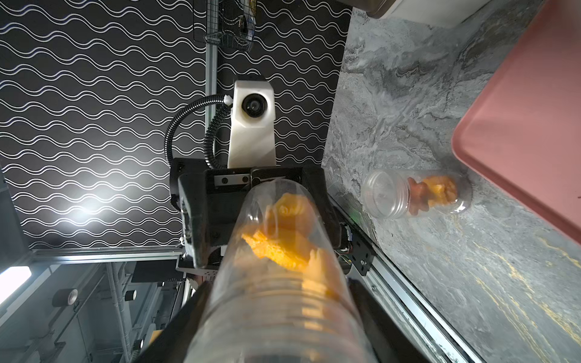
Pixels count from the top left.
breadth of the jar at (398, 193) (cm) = 6
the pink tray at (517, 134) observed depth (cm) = 23
